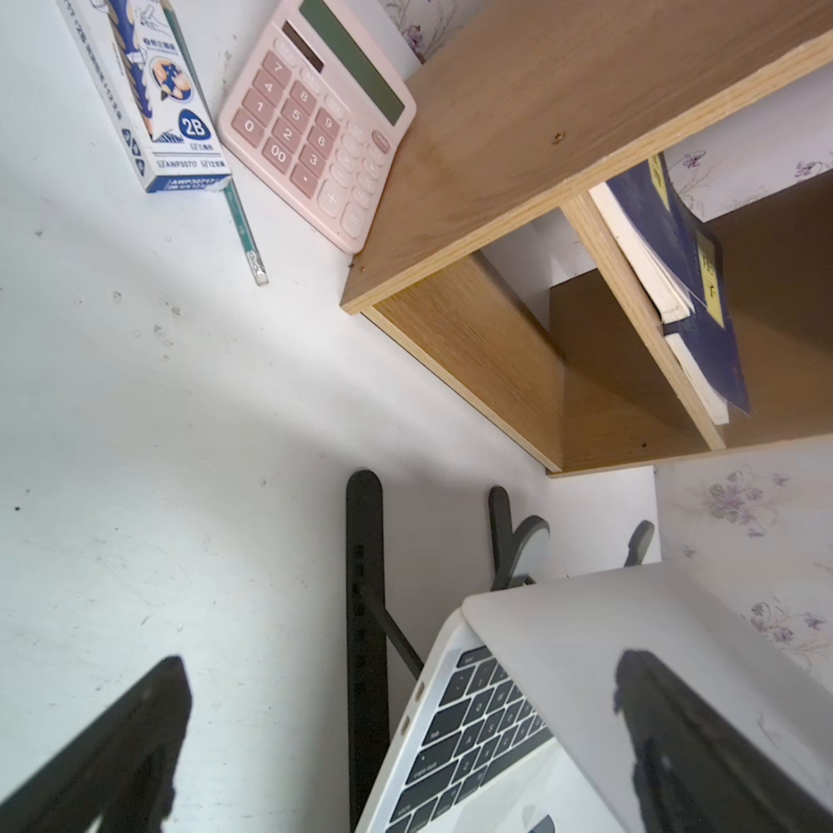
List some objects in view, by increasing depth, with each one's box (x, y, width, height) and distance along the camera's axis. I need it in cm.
1. dark blue book: [590, 154, 107, 169]; 27.1 cm
2. black laptop stand: [346, 470, 202, 359]; 29.7 cm
3. pink calculator: [217, 0, 198, 253]; 32.8 cm
4. dark blue book: [664, 194, 86, 221]; 36.2 cm

